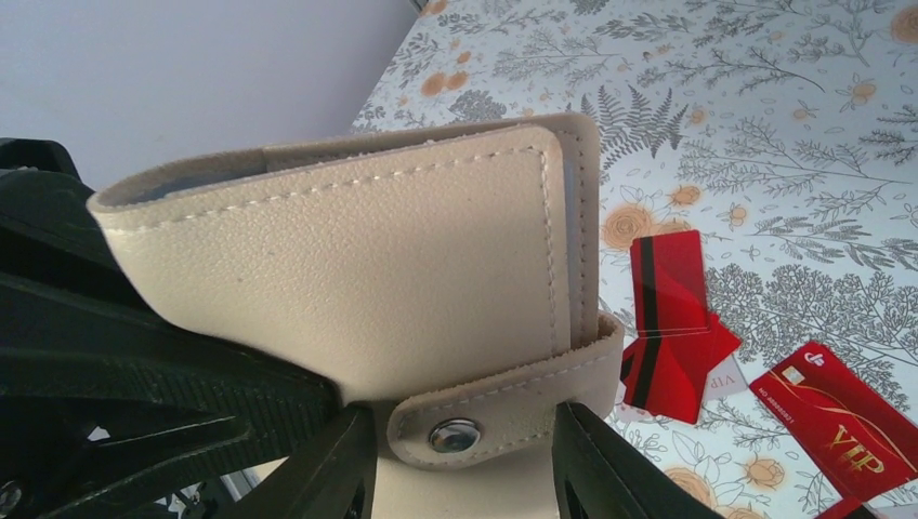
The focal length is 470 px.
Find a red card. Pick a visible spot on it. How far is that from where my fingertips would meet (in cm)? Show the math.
Where the fingertips would meet: at (470, 428), depth ≈ 9.5 cm
Red card: at (855, 435), depth ≈ 28.9 cm
Ahead = object depth − fingertip depth = 28.9 − 9.5 = 19.4 cm
Right of the fingertips ≈ 24.6 cm
Down from the fingertips ≈ 7.4 cm
Straight-line distance = √(ahead² + right² + down²) = √(19.4² + 24.6² + 7.4²) = 32.2 cm
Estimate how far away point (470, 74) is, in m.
0.614
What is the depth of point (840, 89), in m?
0.369
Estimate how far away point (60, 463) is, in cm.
9.5
